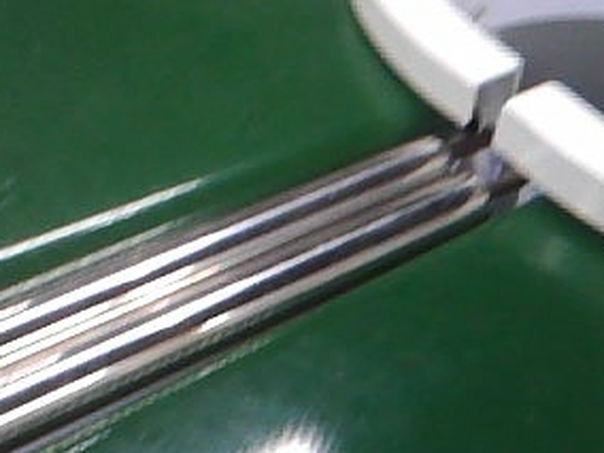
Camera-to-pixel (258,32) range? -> 0.688 m
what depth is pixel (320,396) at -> 0.467 m
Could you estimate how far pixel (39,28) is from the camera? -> 0.686 m
